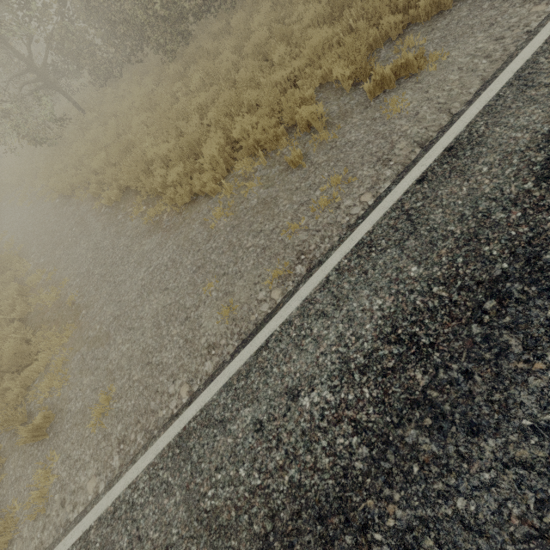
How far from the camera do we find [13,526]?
442cm

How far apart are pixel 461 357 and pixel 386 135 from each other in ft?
12.0

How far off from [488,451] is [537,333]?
1.08m

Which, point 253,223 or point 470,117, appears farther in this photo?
point 253,223

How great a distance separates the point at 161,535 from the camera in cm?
313

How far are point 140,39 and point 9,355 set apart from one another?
13539mm

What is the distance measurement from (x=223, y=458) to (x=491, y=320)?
319 centimetres

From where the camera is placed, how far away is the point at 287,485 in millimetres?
2756

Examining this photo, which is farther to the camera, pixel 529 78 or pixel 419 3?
pixel 419 3

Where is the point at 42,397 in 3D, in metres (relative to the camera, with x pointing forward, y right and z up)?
(5.70, -4.81, -2.54)

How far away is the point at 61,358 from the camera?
5.98 meters

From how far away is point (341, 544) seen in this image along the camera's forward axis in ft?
7.72

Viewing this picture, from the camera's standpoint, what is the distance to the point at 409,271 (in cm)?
316

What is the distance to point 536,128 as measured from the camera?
322 centimetres

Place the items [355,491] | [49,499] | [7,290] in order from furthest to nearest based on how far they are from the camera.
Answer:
[7,290] → [49,499] → [355,491]

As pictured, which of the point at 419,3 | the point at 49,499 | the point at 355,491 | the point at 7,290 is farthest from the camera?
the point at 7,290

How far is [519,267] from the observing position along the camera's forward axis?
8.73ft

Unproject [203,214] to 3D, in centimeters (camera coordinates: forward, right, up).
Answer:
(598, -156, 132)

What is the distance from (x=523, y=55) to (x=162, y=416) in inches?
285

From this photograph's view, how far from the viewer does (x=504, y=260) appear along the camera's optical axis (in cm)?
275

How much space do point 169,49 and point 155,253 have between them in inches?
363

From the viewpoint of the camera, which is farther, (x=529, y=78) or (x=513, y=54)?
(x=513, y=54)

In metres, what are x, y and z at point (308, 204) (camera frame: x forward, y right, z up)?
(4.64, 0.57, 1.18)
